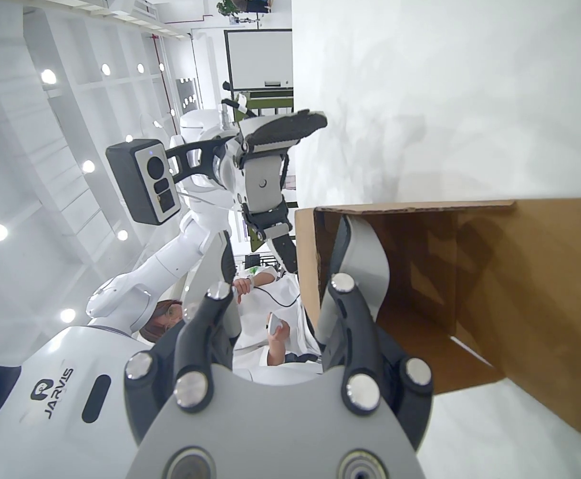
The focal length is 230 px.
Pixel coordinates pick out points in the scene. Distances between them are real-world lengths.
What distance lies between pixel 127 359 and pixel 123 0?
6334 mm

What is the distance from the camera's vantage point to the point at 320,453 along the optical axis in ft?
0.16

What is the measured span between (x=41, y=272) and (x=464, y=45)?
5.41 metres

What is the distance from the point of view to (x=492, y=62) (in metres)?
0.09

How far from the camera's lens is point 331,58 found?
10.76 inches

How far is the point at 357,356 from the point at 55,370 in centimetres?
49.8

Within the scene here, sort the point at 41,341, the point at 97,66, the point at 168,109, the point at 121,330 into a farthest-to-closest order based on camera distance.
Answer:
the point at 168,109 > the point at 97,66 > the point at 41,341 > the point at 121,330

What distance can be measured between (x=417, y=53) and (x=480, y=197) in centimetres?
9.9

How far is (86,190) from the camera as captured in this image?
421.8 centimetres

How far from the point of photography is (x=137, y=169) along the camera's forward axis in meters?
0.16

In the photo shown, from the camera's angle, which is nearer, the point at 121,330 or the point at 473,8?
the point at 473,8

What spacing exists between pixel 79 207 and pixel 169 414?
226.40 inches

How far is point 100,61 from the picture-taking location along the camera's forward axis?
4.15 meters

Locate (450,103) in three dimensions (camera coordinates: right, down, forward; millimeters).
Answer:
(86, -73, 114)

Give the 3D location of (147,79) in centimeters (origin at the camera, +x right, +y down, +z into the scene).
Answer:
(-380.9, -425.3, 553.1)

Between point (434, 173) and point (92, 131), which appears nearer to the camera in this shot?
point (434, 173)

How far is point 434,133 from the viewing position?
130mm

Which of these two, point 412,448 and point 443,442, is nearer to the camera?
point 412,448

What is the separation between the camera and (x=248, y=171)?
198mm

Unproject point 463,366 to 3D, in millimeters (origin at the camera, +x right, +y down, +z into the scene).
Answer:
(86, 63, 109)

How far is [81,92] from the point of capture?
3863 mm

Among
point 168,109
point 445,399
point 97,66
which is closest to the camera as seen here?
point 445,399
